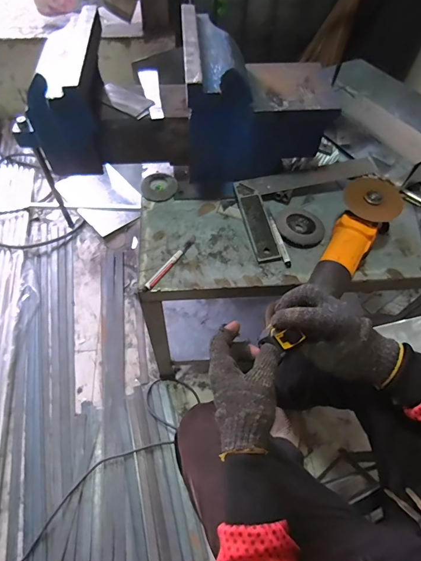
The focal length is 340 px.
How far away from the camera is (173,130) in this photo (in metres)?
0.602

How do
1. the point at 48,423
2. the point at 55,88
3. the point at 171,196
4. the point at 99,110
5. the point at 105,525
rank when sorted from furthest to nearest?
the point at 48,423
the point at 105,525
the point at 171,196
the point at 99,110
the point at 55,88

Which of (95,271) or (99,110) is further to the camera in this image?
(95,271)

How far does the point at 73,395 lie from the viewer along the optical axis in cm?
101.7

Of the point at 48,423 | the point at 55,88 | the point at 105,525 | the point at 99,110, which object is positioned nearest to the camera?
the point at 55,88

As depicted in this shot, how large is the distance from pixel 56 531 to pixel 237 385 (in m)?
0.759

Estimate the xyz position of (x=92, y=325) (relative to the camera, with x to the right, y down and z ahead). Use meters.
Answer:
(-0.388, 0.144, 1.130)

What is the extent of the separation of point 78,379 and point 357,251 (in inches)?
33.79

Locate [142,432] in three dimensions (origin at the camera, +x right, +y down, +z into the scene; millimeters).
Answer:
(-187, 415, 967)

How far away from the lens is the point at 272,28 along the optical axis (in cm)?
144.1

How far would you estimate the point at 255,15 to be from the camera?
1.397 metres

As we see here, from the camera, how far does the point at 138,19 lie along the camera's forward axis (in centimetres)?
136.2

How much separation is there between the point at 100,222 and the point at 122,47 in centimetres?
75.1

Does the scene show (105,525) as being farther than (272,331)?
Yes

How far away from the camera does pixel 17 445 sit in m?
0.946

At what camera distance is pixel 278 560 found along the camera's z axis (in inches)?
13.84

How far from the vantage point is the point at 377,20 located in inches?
51.63

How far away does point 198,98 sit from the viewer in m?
0.485

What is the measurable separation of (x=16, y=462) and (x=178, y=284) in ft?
2.405

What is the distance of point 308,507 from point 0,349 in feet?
3.176

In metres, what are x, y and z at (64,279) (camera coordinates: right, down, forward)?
(-0.516, -0.005, 1.199)

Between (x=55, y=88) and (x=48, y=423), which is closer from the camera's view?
(x=55, y=88)

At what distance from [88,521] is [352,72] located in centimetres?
131.8
